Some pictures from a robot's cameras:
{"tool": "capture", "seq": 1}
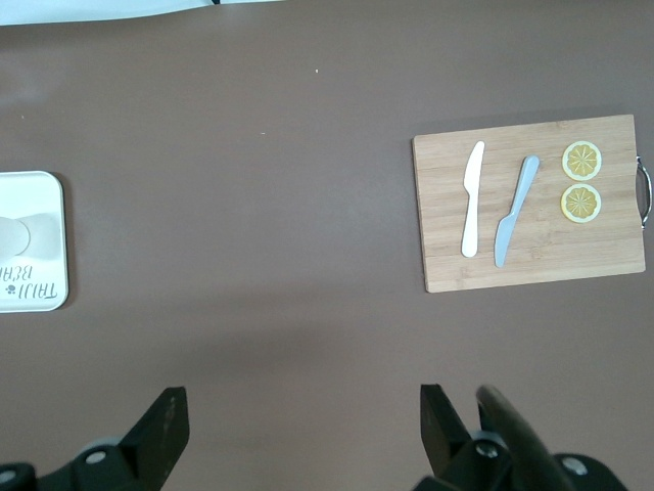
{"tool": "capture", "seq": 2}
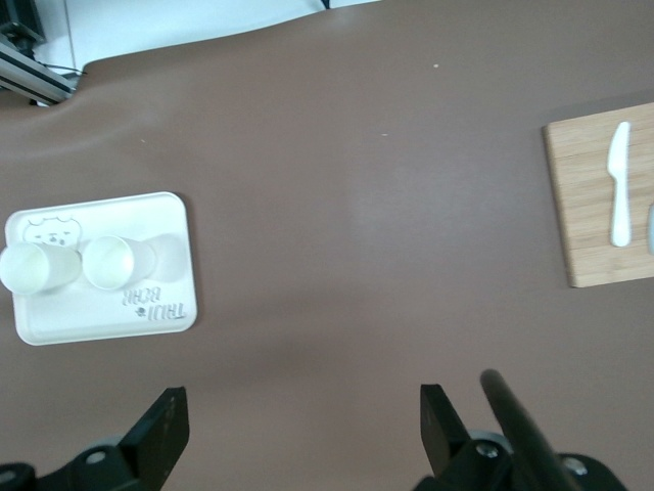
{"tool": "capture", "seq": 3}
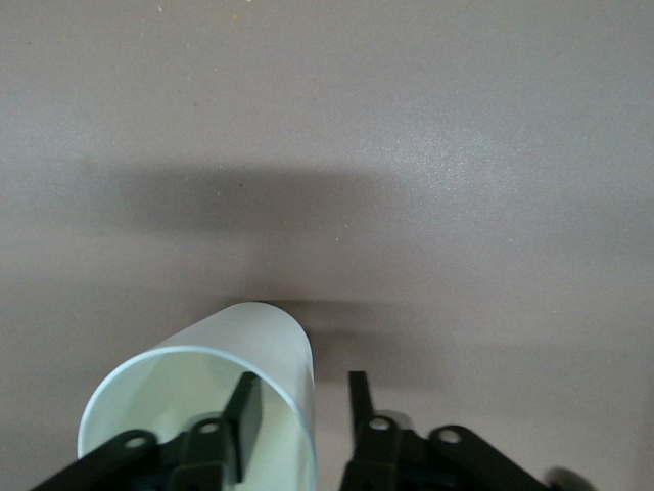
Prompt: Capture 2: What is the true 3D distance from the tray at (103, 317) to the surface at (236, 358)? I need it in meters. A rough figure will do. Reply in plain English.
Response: A string stretched from the tray at (103, 317) to the surface at (236, 358) would measure 0.23m.

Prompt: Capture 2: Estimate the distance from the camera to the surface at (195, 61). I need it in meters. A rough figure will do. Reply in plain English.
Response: In camera coordinates, the surface at (195, 61) has a depth of 0.62m.

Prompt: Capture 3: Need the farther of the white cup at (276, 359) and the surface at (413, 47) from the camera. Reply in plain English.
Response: Comparing the surface at (413, 47) and the white cup at (276, 359), the more distant object is the surface at (413, 47).

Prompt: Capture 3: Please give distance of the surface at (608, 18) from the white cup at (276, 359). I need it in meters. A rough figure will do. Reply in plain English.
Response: The Euclidean distance from the surface at (608, 18) to the white cup at (276, 359) measures 0.20m.

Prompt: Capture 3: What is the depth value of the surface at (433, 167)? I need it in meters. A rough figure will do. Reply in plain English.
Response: The surface at (433, 167) has a depth from the camera of 0.18m.

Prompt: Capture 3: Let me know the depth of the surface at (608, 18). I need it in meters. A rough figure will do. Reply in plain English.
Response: The depth of the surface at (608, 18) is 0.17m.

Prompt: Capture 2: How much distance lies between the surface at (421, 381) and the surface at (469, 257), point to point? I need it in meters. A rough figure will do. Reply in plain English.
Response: The surface at (469, 257) lies at a distance from the surface at (421, 381) of about 0.20m.

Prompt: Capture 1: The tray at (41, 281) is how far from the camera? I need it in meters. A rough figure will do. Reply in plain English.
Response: The depth at the tray at (41, 281) is 0.62m.

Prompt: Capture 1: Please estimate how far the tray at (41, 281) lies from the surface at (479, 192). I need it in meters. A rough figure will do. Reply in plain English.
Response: The distance of the tray at (41, 281) from the surface at (479, 192) is about 0.70m.

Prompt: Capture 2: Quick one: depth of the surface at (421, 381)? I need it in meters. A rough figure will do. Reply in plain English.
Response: The estimated depth of the surface at (421, 381) from the camera is 0.59m.

